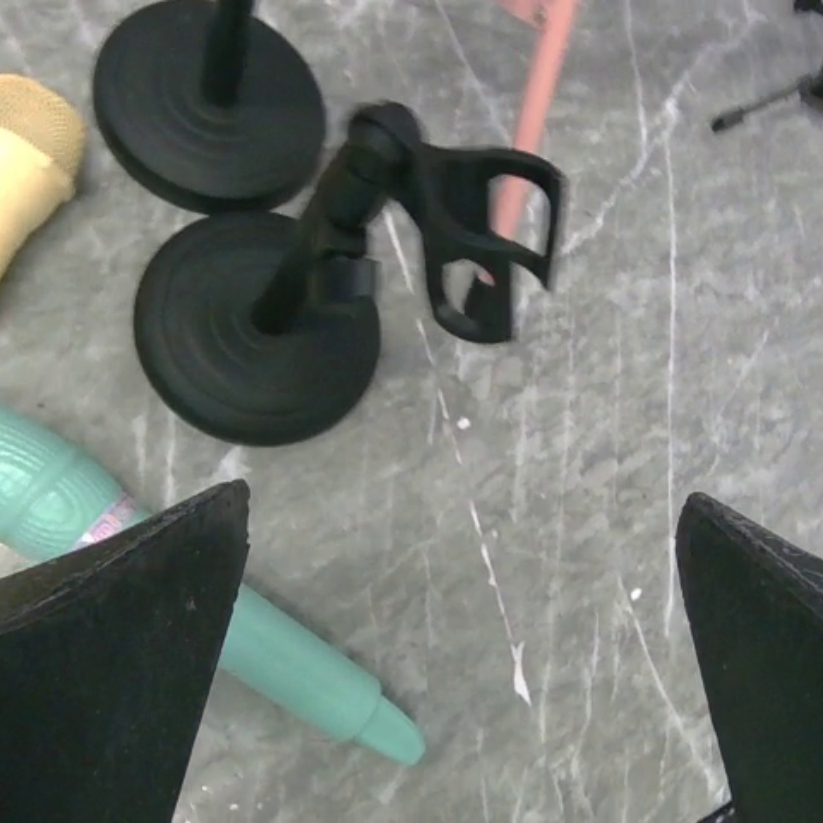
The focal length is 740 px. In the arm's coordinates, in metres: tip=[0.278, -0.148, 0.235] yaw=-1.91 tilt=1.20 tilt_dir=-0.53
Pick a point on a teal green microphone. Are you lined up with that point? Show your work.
Teal green microphone: at (9, 472)
Spot straight below the gripper: (264, 563)
Gap right in the image ≈ -0.101 m
Gap up in the image ≈ 0.026 m
Image right, in the arm's axes = (cos(yaw), sin(yaw)) = (cos(-1.91), sin(-1.91)) = (-0.333, -0.943)
Image up, in the arm's axes = (-sin(yaw), cos(yaw)) = (0.943, -0.333)
Move = gap right · image right + gap up · image up = -0.101 · (-0.333, -0.943) + 0.026 · (0.943, -0.333) = (0.058, 0.087) m
Goal = tip + move = (0.278, -0.148) + (0.058, 0.087) = (0.336, -0.061) m
Length of the move = √(0.058² + 0.087²) = 0.105 m
Lined up (within 0.02 m)? 0.105 ≥ 0.02, so no
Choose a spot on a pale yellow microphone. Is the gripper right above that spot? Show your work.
Pale yellow microphone: at (9, 144)
Spot straight below the gripper: (264, 563)
Gap right in the image ≈ -0.121 m
Gap up in the image ≈ 0.151 m
Image right, in the arm's axes = (cos(yaw), sin(yaw)) = (cos(-1.91), sin(-1.91)) = (-0.333, -0.943)
Image up, in the arm's axes = (-sin(yaw), cos(yaw)) = (0.943, -0.333)
Move = gap right · image right + gap up · image up = -0.121 · (-0.333, -0.943) + 0.151 · (0.943, -0.333) = (0.183, 0.064) m
Goal = tip + move = (0.278, -0.148) + (0.183, 0.064) = (0.461, -0.084) m
Length of the move = √(0.183² + 0.064²) = 0.194 m
Lined up (within 0.02 m)? 0.194 ≥ 0.02, so no
